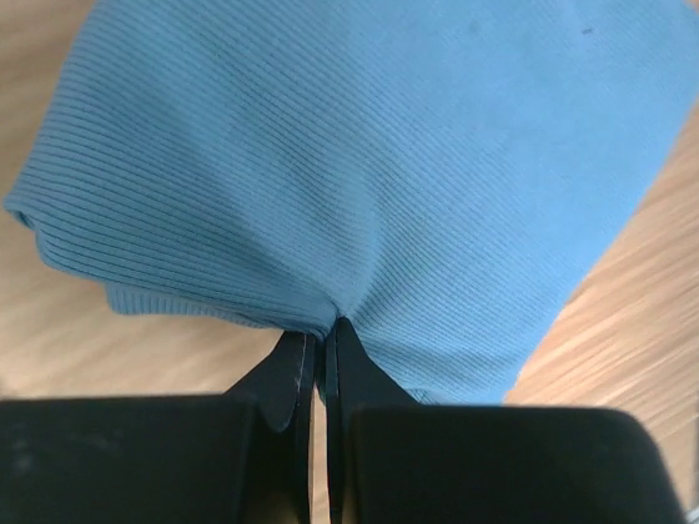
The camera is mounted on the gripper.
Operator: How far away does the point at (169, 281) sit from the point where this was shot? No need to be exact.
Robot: Close to 12 centimetres.
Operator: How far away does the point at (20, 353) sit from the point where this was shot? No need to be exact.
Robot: Close to 14 centimetres.
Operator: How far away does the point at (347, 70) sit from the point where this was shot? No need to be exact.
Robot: Close to 13 centimetres.
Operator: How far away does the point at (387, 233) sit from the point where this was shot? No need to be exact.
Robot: Close to 14 centimetres.
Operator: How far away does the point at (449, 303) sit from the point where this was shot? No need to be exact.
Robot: Close to 15 centimetres.
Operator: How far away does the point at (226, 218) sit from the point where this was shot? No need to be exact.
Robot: Close to 12 centimetres.
